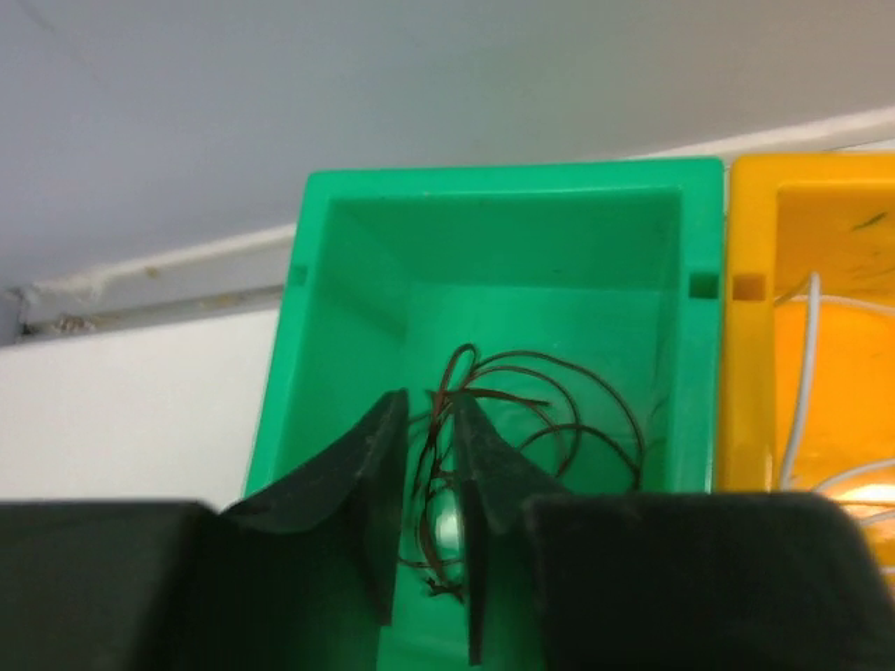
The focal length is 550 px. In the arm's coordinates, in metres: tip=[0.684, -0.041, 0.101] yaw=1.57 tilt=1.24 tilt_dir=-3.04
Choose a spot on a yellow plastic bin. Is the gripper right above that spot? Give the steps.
Yellow plastic bin: at (808, 213)
Going straight down, the gripper lands at: (484, 440)
Gap right in the picture ≈ 0.099 m
Gap up in the picture ≈ 0.040 m
Picture right, in the arm's axes = (cos(yaw), sin(yaw)) = (cos(1.57), sin(1.57)) = (0.001, 1.000)
Picture up, in the arm's axes = (-sin(yaw), cos(yaw)) = (-1.000, 0.001)
Move = gap right × picture right + gap up × picture up = 0.099 × (0.001, 1.000) + 0.040 × (-1.000, 0.001) = (-0.040, 0.099) m
New position = tip + move = (0.684, -0.041) + (-0.040, 0.099) = (0.644, 0.058) m
Distance to move = √((-0.040)² + 0.099²) = 0.107 m
Lined up (within 0.02 m)? 0.107 ≥ 0.02, so no
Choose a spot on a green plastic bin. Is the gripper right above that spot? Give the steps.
Green plastic bin: at (585, 264)
Going straight down, the gripper lands at: (484, 440)
Gap right in the picture ≈ 0.043 m
Gap up in the picture ≈ 0.051 m
Picture right, in the arm's axes = (cos(yaw), sin(yaw)) = (cos(1.57), sin(1.57)) = (0.001, 1.000)
Picture up, in the arm's axes = (-sin(yaw), cos(yaw)) = (-1.000, 0.001)
Move = gap right × picture right + gap up × picture up = 0.043 × (0.001, 1.000) + 0.051 × (-1.000, 0.001) = (-0.051, 0.043) m
New position = tip + move = (0.684, -0.041) + (-0.051, 0.043) = (0.633, 0.002) m
Distance to move = √((-0.051)² + 0.043²) = 0.067 m
Lined up (within 0.02 m)? 0.067 ≥ 0.02, so no
